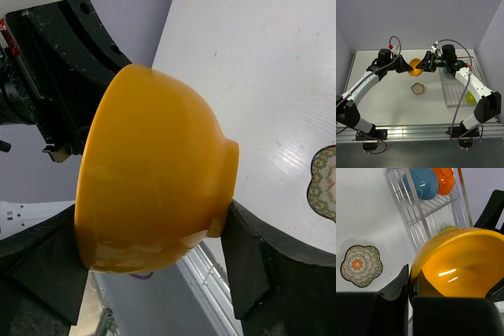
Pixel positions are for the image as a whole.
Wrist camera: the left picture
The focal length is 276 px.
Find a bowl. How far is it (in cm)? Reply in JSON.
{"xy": [149, 168], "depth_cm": 10.4}
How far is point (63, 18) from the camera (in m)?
0.17
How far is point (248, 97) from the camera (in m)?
0.45
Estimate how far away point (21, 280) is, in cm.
7.1
